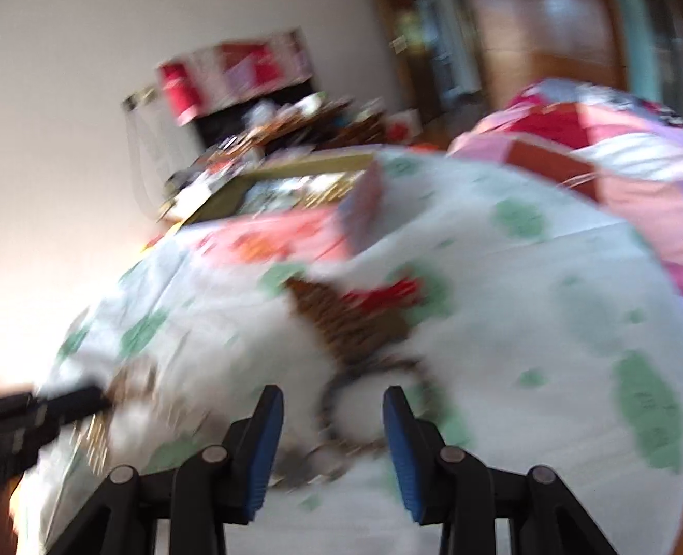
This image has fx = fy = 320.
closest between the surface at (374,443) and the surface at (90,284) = The surface at (374,443)
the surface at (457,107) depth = 140.4 inches
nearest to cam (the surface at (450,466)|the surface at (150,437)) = The surface at (450,466)
